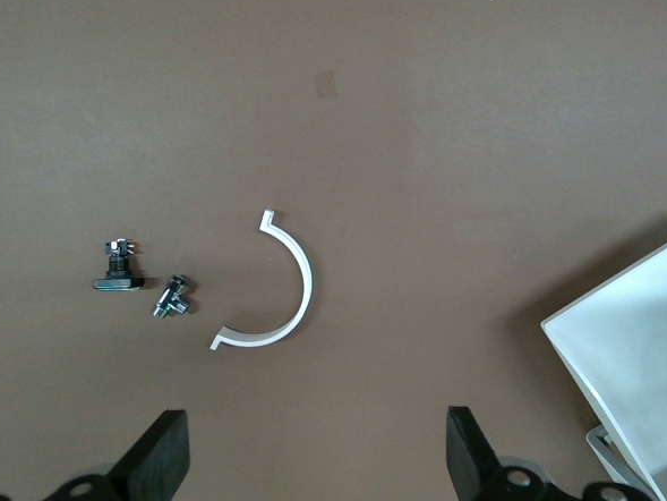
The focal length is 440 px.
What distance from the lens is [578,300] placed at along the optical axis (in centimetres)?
48.6

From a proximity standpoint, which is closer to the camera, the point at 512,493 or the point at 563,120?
the point at 512,493

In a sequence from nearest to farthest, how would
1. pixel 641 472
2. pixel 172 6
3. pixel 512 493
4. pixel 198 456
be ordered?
pixel 512 493, pixel 641 472, pixel 172 6, pixel 198 456

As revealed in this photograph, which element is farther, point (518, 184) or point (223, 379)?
point (223, 379)

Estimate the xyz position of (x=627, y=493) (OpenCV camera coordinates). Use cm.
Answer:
(6.4, 5.3, 9.2)

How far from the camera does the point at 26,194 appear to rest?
57.4cm

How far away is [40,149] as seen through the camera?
1.848 ft

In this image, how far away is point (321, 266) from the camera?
561 millimetres

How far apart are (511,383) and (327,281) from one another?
0.277m

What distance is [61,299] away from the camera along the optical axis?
594 millimetres

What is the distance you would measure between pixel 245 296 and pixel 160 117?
0.246 m

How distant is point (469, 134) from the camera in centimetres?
52.3

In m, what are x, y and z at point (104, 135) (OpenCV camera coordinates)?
(-0.286, -0.144, 0.555)

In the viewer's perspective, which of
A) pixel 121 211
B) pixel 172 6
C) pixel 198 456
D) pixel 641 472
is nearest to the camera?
pixel 641 472

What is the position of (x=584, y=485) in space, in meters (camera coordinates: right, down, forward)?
(0.344, 0.321, 0.583)

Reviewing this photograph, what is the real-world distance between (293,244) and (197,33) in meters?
0.277

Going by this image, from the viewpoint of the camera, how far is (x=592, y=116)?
509mm

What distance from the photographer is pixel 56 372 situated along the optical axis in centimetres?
61.1

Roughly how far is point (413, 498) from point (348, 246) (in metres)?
0.365

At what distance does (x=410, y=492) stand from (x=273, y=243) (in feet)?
1.289

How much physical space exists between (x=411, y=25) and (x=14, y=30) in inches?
18.86

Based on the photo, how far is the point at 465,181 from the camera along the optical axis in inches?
20.94
